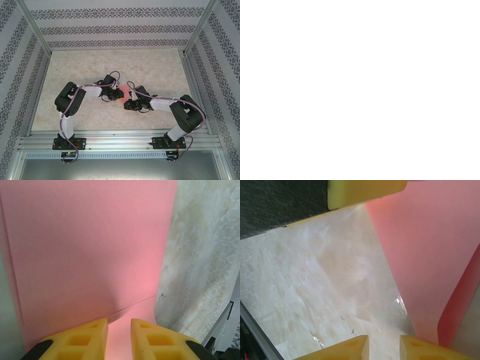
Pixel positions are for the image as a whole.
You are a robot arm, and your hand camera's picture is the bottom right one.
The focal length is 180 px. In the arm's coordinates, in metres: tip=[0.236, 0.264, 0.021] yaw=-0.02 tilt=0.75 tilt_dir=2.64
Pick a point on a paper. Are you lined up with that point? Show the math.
Paper: pixel (442, 243)
Going straight down, the gripper lands at: (399, 334)
Error right in the image ≈ 0.024 m
Error up in the image ≈ 0.051 m
Image right, in the arm's axes = (cos(yaw), sin(yaw)) = (cos(-0.02), sin(-0.02)) = (1.000, -0.020)
Image up, in the arm's axes = (-sin(yaw), cos(yaw)) = (0.020, 1.000)
Move = error right · image right + error up · image up = 0.024 · (1.000, -0.020) + 0.051 · (0.020, 1.000) = (0.025, 0.051) m
New position = tip + move = (0.236, 0.264) + (0.025, 0.051) = (0.261, 0.315) m
Distance to move = √(0.025² + 0.051²) = 0.057 m
Lined up (within 0.02 m)? 0.057 ≥ 0.02, so no
